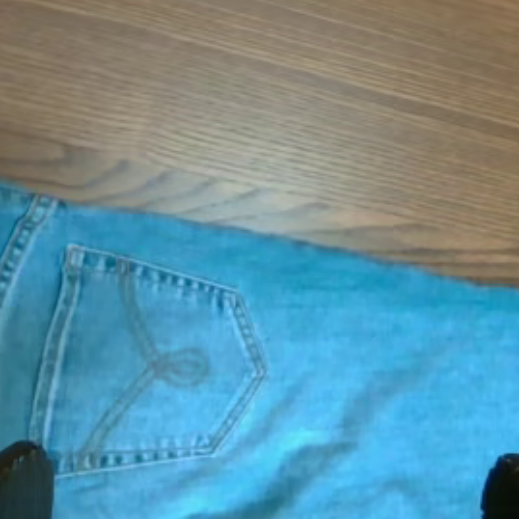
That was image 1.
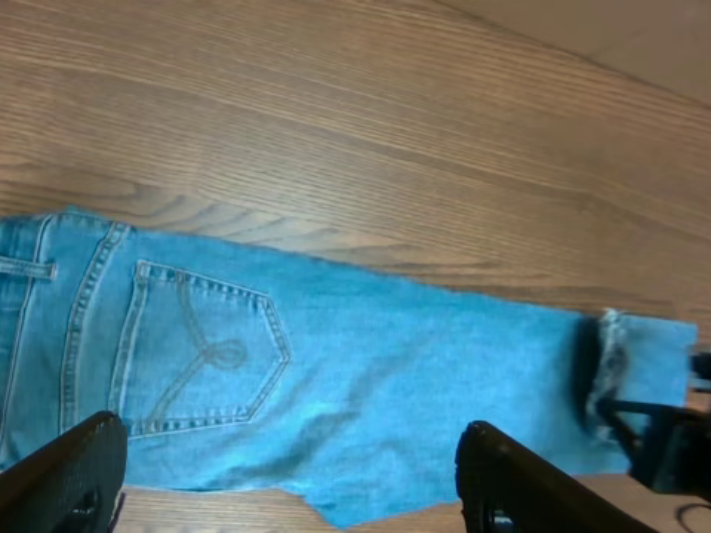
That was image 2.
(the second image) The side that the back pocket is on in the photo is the left.
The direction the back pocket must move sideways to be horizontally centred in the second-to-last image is right.
